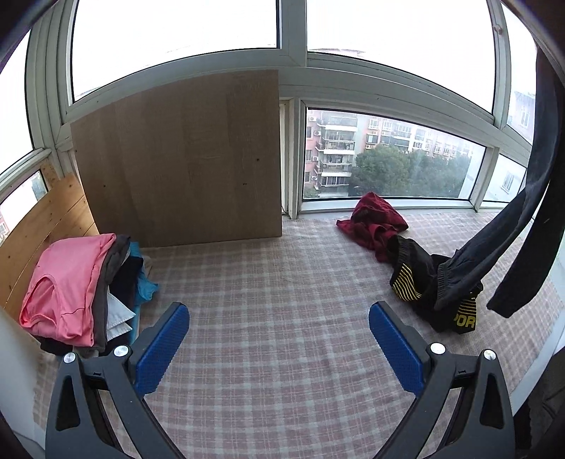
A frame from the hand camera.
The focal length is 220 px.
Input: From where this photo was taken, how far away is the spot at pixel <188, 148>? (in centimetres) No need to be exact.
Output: approximately 41 cm
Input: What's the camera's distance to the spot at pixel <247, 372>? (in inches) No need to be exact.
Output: approximately 12 in
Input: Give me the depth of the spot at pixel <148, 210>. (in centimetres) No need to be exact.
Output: approximately 47 cm
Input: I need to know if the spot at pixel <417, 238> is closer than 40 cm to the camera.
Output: nope
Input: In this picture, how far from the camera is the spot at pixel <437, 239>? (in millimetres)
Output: approximately 548 mm
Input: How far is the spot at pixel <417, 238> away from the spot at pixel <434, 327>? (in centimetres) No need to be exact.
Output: approximately 30 cm
